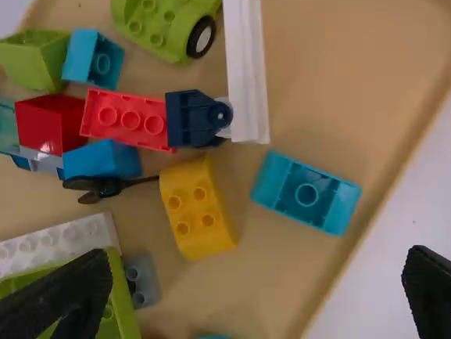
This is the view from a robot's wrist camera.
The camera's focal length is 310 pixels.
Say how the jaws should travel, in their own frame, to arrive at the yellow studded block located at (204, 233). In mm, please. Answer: 32 mm to the left / 49 mm down / 71 mm forward
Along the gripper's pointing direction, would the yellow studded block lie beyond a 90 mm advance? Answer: no
